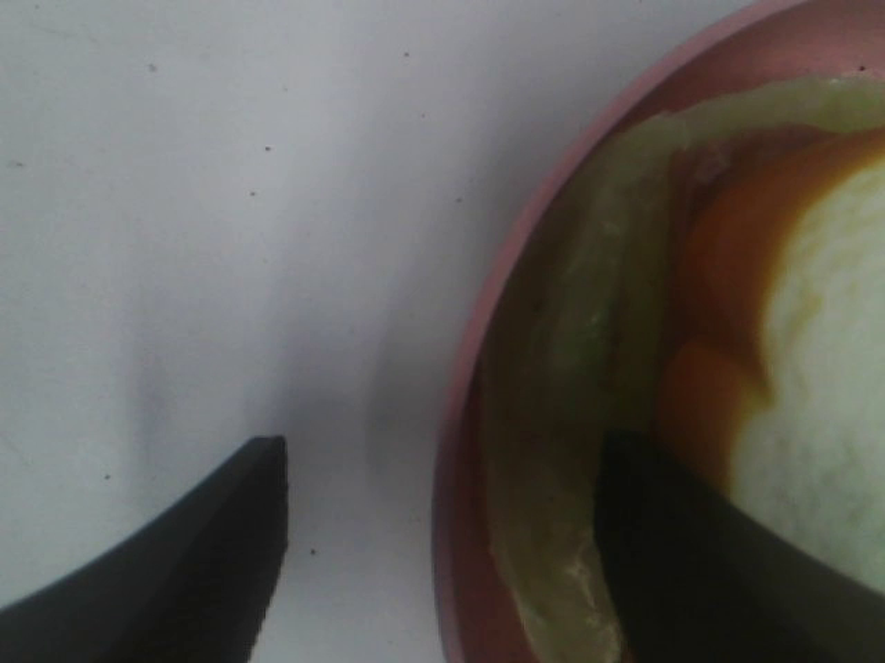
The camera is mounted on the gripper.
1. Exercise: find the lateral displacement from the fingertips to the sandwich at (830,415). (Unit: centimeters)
5.9 centimeters right.
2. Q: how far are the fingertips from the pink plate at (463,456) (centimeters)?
1.4 centimeters.
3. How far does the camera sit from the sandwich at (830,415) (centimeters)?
10.8 centimeters.
